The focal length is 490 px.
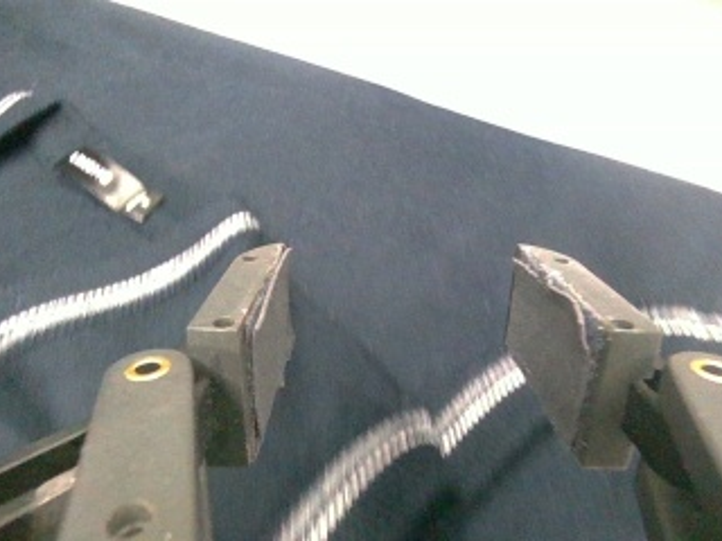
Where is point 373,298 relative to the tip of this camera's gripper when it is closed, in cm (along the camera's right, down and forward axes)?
(-0.4, 0.4, 6.8)

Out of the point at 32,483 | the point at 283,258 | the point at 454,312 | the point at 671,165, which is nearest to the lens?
the point at 32,483

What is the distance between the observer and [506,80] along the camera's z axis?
0.293m

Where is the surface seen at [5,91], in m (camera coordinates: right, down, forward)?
(-0.210, -0.106, 0.287)

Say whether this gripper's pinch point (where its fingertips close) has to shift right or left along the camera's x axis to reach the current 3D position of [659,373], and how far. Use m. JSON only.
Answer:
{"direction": "right", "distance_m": 0.037}

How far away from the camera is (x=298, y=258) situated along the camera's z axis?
0.638 ft

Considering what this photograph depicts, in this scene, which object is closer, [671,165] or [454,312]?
[454,312]

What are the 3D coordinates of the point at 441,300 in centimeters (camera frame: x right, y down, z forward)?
(2.9, 1.1, 17.8)

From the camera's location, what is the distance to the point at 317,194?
21.7cm

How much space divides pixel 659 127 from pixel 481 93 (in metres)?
0.096

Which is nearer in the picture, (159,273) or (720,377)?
(720,377)

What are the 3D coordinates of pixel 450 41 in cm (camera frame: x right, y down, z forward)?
(6.0, -15.3, 32.6)

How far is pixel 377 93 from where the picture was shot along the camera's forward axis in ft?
0.854

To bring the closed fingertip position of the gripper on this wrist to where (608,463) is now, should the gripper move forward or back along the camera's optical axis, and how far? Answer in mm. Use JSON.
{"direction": "back", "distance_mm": 32}

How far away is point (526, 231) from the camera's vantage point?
0.198m

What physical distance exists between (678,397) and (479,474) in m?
0.089

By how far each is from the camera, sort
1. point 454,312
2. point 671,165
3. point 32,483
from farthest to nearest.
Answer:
point 671,165
point 454,312
point 32,483

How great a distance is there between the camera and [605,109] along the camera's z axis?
0.888ft

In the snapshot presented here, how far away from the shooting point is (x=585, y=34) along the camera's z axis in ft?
1.084

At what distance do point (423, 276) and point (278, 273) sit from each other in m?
0.097

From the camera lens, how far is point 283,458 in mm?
143

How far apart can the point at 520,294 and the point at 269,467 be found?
8.8 centimetres

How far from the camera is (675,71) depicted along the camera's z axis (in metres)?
0.296

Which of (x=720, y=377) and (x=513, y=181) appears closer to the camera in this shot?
(x=720, y=377)

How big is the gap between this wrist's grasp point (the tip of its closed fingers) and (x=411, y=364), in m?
0.057

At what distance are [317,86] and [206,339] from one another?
222mm

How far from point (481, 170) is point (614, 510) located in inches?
5.56
